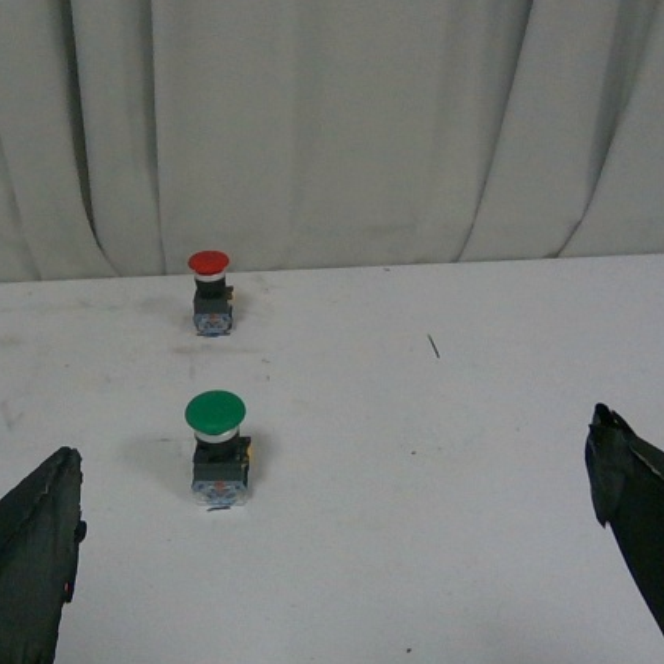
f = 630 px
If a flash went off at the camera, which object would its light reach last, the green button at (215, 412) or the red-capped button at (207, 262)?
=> the red-capped button
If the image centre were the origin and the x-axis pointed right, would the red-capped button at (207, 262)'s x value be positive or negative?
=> negative
